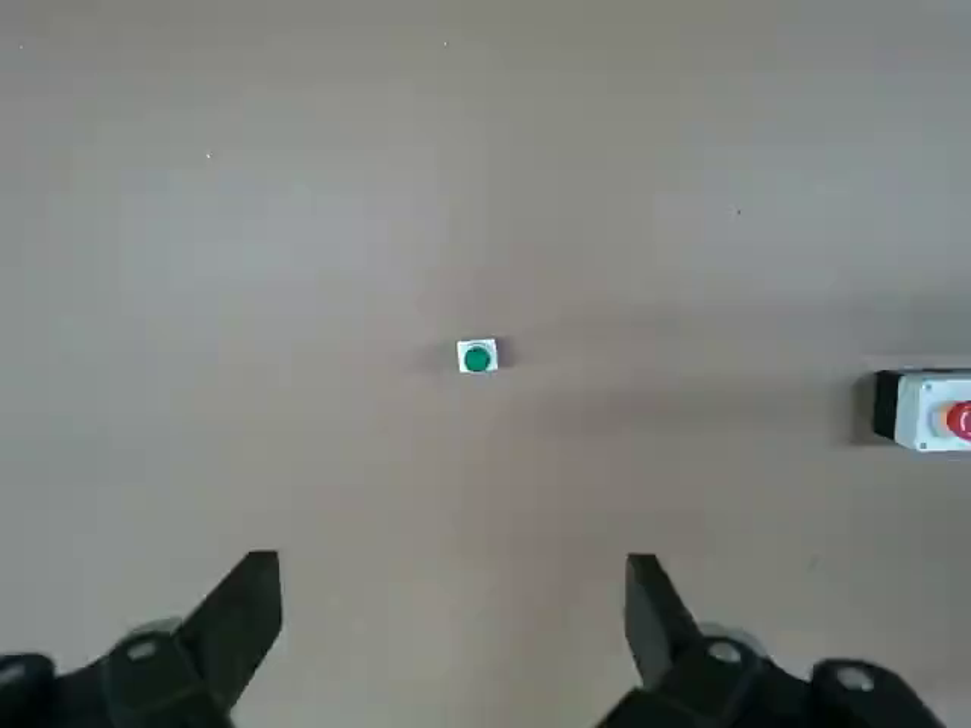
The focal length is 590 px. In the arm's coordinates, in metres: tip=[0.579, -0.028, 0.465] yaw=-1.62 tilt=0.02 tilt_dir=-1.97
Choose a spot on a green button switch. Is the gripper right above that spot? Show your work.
Green button switch: at (475, 355)
Where the gripper would land: (477, 369)
Error right in the image ≈ -0.002 m
Error up in the image ≈ 0.012 m
Image right, in the arm's axes = (cos(yaw), sin(yaw)) = (cos(-1.62), sin(-1.62)) = (-0.049, -0.999)
Image up, in the arm's axes = (-sin(yaw), cos(yaw)) = (0.999, -0.049)
Move = error right * image right + error up * image up = -0.002 * (-0.049, -0.999) + 0.012 * (0.999, -0.049) = (0.012, 0.001) m
Goal = tip + move = (0.579, -0.028) + (0.012, 0.001) = (0.591, -0.027) m
Length of the move = sqrt(0.012^2 + 0.001^2) = 0.012 m
Lined up (within 0.02 m)? 0.012 < 0.02, so yes
